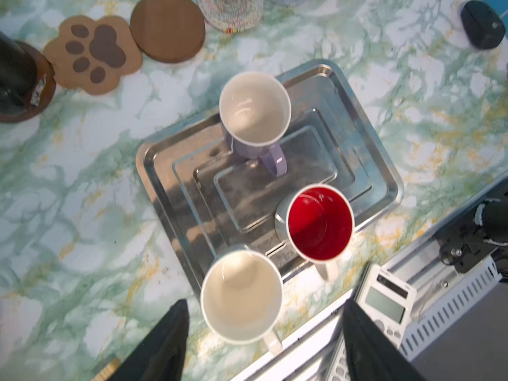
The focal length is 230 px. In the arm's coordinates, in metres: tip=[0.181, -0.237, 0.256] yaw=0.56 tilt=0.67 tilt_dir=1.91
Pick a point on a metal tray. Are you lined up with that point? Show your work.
Metal tray: at (381, 172)
Where the gripper would land, going straight down: (231, 251)
Offset right in the picture ≈ 0.240 m
Offset up in the picture ≈ 0.112 m
Picture right, in the arm's axes = (cos(yaw), sin(yaw)) = (cos(0.56), sin(0.56)) = (0.847, 0.531)
Picture up, in the arm's axes = (-sin(yaw), cos(yaw)) = (-0.531, 0.847)
Move = offset right · picture right + offset up · picture up = 0.240 · (0.847, 0.531) + 0.112 · (-0.531, 0.847) = (0.144, 0.222) m
New position = tip + move = (0.181, -0.237) + (0.144, 0.222) = (0.325, -0.015) m
Distance to move = √(0.144² + 0.222²) = 0.265 m
Lined up (within 0.02 m)? 0.265 ≥ 0.02, so no
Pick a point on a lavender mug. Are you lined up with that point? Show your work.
Lavender mug: at (255, 108)
Where the gripper would land, going straight down: (231, 251)
Offset right in the picture ≈ 0.030 m
Offset up in the picture ≈ 0.190 m
Picture right, in the arm's axes = (cos(yaw), sin(yaw)) = (cos(0.56), sin(0.56)) = (0.847, 0.531)
Picture up, in the arm's axes = (-sin(yaw), cos(yaw)) = (-0.531, 0.847)
Move = offset right · picture right + offset up · picture up = 0.030 · (0.847, 0.531) + 0.190 · (-0.531, 0.847) = (-0.075, 0.177) m
New position = tip + move = (0.181, -0.237) + (-0.075, 0.177) = (0.106, -0.060) m
Distance to move = √((-0.075)² + 0.177²) = 0.192 m
Lined up (within 0.02 m)? 0.192 ≥ 0.02, so no
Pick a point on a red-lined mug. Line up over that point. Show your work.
Red-lined mug: at (319, 223)
Where the gripper would land, going straight down: (231, 251)
Offset right in the picture ≈ 0.129 m
Offset up in the picture ≈ 0.037 m
Picture right, in the arm's axes = (cos(yaw), sin(yaw)) = (cos(0.56), sin(0.56)) = (0.847, 0.531)
Picture up, in the arm's axes = (-sin(yaw), cos(yaw)) = (-0.531, 0.847)
Move = offset right · picture right + offset up · picture up = 0.129 · (0.847, 0.531) + 0.037 · (-0.531, 0.847) = (0.090, 0.100) m
New position = tip + move = (0.181, -0.237) + (0.090, 0.100) = (0.271, -0.137) m
Distance to move = √(0.090² + 0.100²) = 0.135 m
Lined up already (within 0.02 m)? 0.135 ≥ 0.02, so no
